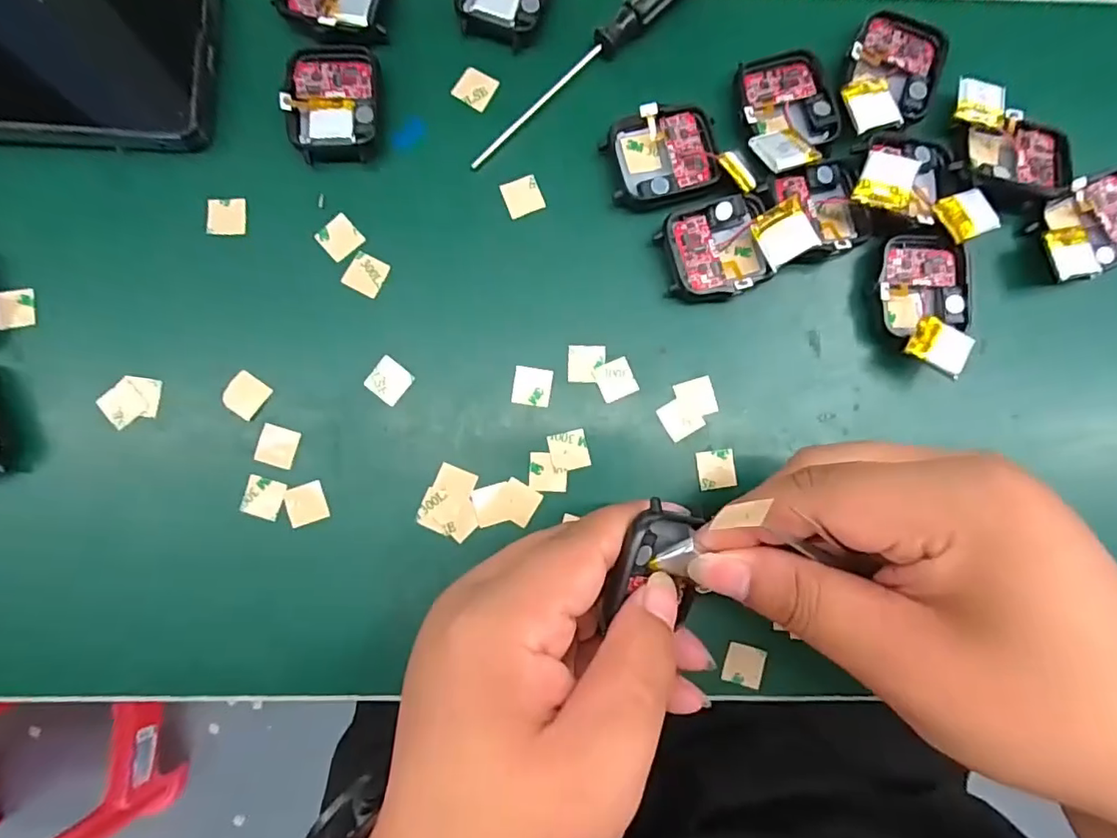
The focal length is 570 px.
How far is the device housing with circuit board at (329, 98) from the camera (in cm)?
23.3
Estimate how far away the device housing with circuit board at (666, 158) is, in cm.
23.4
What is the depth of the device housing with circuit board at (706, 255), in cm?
22.9
